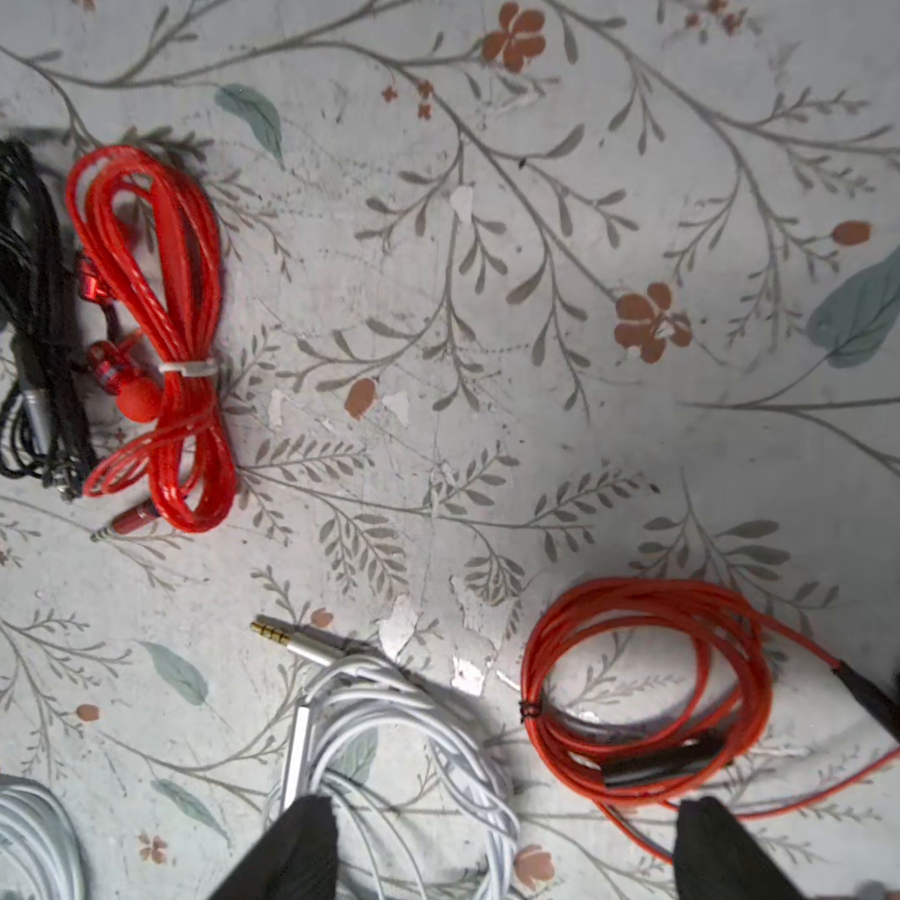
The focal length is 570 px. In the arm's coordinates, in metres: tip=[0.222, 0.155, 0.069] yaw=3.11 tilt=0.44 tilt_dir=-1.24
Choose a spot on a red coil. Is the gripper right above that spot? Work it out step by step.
Red coil: pixel (648, 681)
Going straight down, the gripper lands at: (551, 694)
Gap right in the picture ≈ 0.025 m
Gap up in the picture ≈ 0.002 m
Picture right, in the arm's axes = (cos(yaw), sin(yaw)) = (cos(3.11), sin(3.11)) = (-1.000, 0.032)
Picture up, in the arm's axes = (-sin(yaw), cos(yaw)) = (-0.032, -1.000)
Move = gap right × picture right + gap up × picture up = 0.025 × (-1.000, 0.032) + 0.002 × (-0.032, -1.000) = (-0.025, -0.001) m
Target = tip + move = (0.222, 0.155) + (-0.025, -0.001) = (0.197, 0.154) m
Distance to move = √((-0.025)² + (-0.001)²) = 0.025 m
Lined up (within 0.02 m)? 0.025 ≥ 0.02, so no
